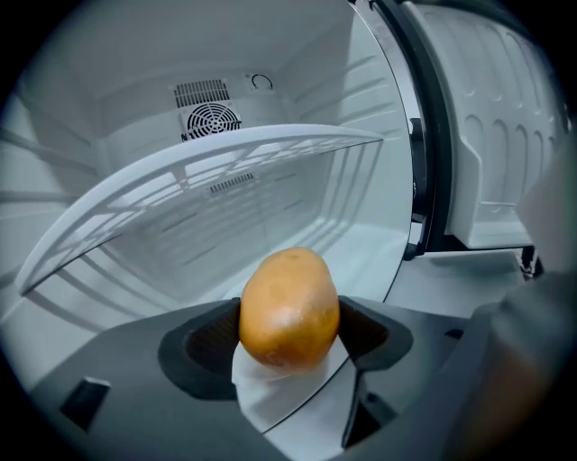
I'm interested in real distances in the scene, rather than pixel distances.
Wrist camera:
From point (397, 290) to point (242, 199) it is 299 millimetres.
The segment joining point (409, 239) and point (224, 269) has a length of 356 millimetres.
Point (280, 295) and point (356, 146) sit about 249 millimetres from each other.
